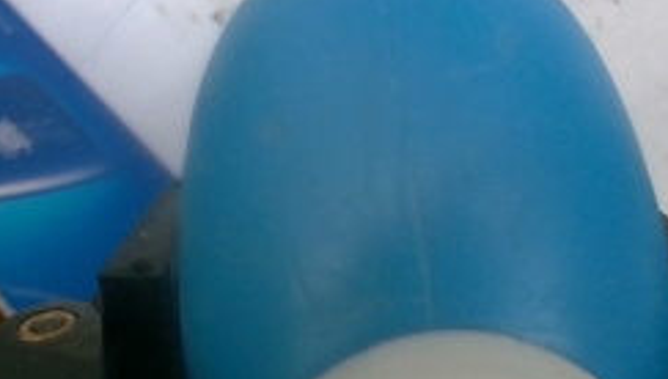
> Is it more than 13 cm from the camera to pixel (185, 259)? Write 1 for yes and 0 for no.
0
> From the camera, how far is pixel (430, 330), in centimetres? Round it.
6
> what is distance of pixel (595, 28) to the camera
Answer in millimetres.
301
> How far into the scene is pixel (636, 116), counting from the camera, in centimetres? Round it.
31
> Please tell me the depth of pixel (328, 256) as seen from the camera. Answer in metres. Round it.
0.07
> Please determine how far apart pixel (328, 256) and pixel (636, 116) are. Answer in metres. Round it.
0.29
